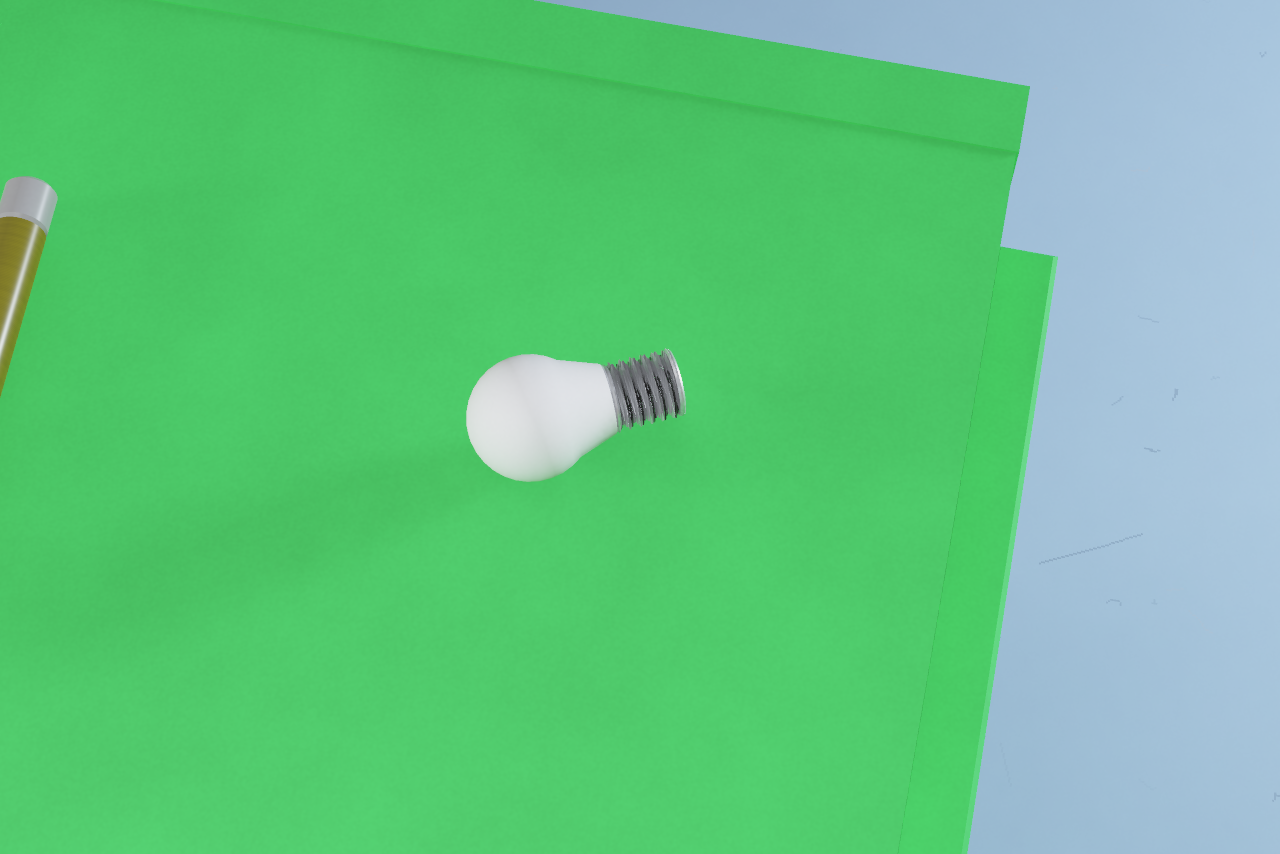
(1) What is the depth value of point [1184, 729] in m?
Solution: 0.775
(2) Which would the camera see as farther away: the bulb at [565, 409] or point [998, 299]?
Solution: point [998, 299]
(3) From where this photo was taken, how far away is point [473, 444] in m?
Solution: 0.344
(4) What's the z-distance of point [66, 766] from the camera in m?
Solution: 0.328
